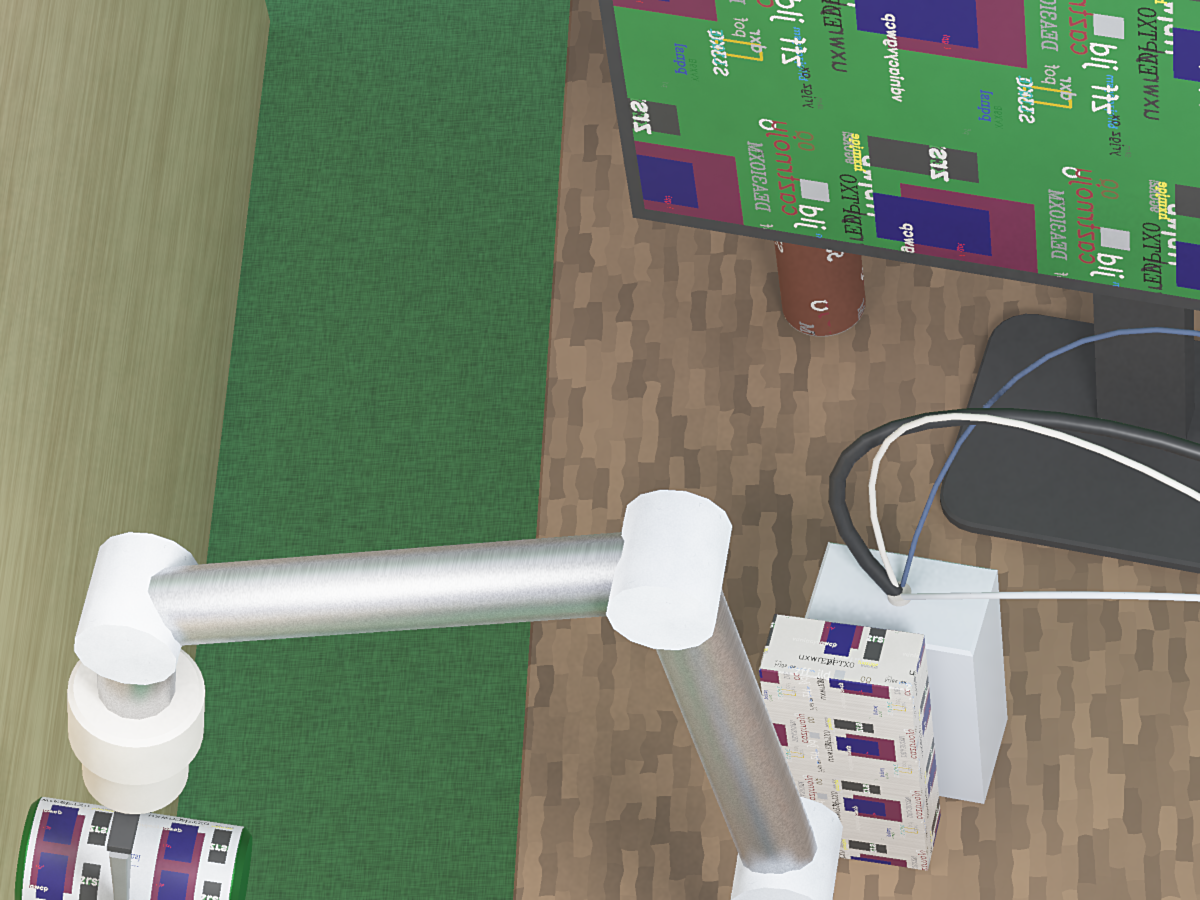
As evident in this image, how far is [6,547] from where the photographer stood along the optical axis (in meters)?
2.951

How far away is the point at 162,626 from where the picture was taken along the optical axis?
2.302 metres

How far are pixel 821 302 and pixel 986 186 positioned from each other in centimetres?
23.6

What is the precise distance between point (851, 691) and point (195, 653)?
112.8cm

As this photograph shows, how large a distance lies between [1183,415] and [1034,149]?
25.1 centimetres

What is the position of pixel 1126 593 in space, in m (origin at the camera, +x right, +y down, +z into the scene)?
(0.280, 0.076, 2.437)

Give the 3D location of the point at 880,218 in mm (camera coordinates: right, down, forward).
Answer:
(165, -136, 2697)

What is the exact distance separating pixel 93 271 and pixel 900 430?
3.056 feet

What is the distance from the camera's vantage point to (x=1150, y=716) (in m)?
2.688

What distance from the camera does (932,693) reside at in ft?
8.477

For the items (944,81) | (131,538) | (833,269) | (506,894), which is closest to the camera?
(131,538)

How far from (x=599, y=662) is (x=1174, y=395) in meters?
0.383

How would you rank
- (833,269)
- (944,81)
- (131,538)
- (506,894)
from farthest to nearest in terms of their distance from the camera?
(506,894)
(833,269)
(944,81)
(131,538)

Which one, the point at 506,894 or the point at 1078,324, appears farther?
the point at 506,894

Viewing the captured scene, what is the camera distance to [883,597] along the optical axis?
257.2 cm

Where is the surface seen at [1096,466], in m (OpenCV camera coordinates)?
(0.303, 0.010, 2.791)

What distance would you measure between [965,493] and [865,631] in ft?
0.945

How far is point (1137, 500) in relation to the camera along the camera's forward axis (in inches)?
109.13

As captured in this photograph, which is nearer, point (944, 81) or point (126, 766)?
point (126, 766)

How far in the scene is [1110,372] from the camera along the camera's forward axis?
2.765 meters

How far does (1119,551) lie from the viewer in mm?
2752

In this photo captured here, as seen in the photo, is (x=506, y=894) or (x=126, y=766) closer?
(x=126, y=766)

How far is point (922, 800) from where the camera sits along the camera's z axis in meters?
2.586
